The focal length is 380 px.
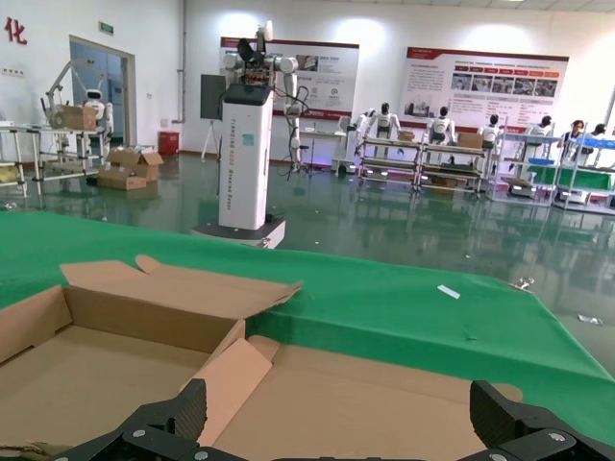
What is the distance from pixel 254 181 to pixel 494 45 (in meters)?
5.302

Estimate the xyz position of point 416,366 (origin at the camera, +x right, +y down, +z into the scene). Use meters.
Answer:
(0.132, 0.165, 0.461)

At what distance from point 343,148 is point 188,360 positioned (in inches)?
243.81

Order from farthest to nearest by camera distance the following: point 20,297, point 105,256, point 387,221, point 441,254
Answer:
point 387,221, point 441,254, point 105,256, point 20,297

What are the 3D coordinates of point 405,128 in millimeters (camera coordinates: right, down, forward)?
(1596, -1732, 6222)

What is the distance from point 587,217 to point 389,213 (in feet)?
9.298

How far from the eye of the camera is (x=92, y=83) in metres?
5.477

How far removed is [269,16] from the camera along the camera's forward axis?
620.4 centimetres

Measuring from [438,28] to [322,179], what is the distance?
300.6 cm

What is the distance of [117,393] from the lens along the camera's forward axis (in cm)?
37.5

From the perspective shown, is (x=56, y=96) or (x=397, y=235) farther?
(x=56, y=96)

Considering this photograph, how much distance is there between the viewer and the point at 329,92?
20.759 ft

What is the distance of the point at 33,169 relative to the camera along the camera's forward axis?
15.253 ft

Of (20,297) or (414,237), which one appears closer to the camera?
(20,297)

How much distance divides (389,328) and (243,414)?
0.801 ft

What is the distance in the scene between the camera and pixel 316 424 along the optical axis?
342mm

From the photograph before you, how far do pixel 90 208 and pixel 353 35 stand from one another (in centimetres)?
476.8

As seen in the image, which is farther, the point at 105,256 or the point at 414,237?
the point at 414,237

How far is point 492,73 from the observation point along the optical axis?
5891mm

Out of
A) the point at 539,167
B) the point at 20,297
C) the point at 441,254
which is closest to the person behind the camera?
the point at 20,297

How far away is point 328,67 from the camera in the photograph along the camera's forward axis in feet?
20.369

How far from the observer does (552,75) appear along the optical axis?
5727mm

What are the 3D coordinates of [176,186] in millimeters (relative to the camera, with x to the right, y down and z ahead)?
(-1736, -600, 4900)
